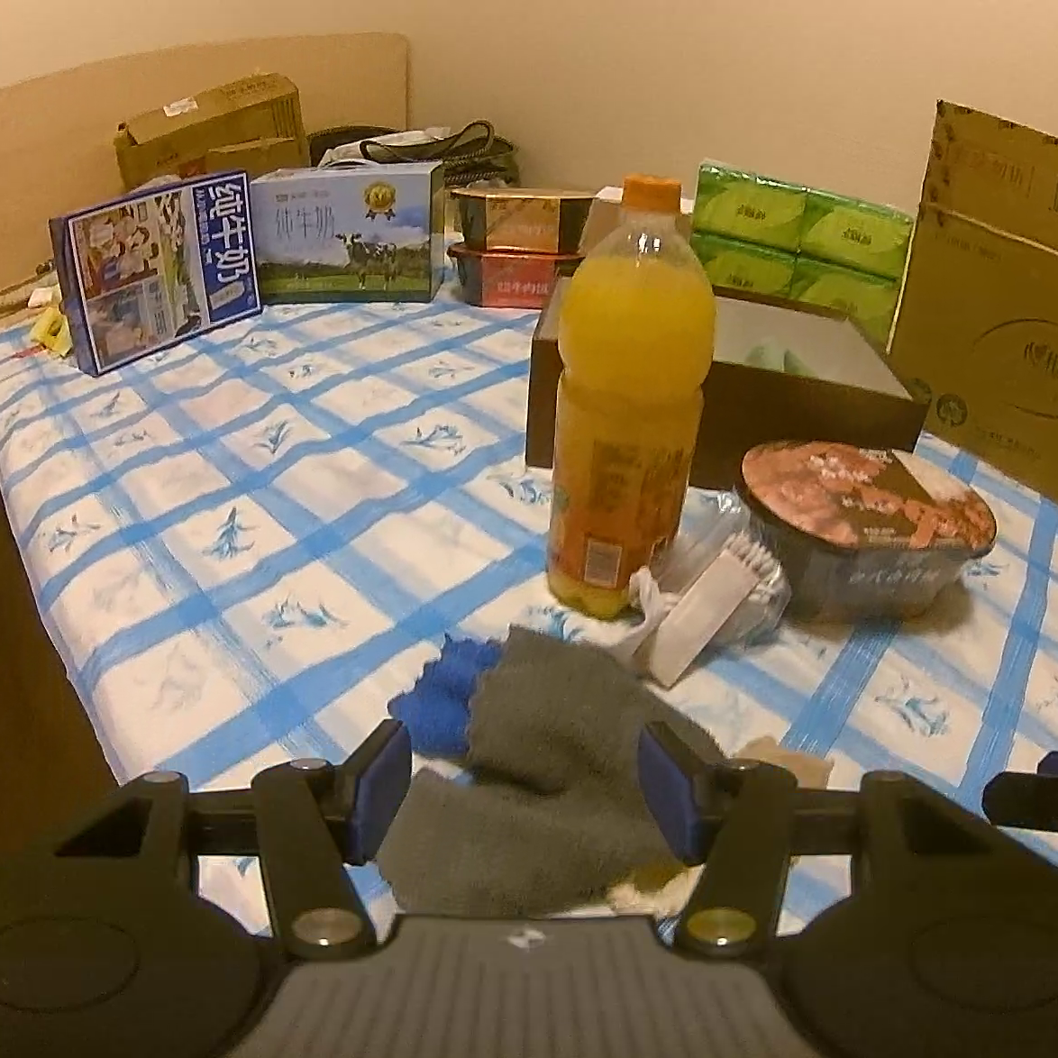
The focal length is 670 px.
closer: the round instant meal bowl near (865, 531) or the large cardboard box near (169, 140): the round instant meal bowl
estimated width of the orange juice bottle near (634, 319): 8.1 centimeters
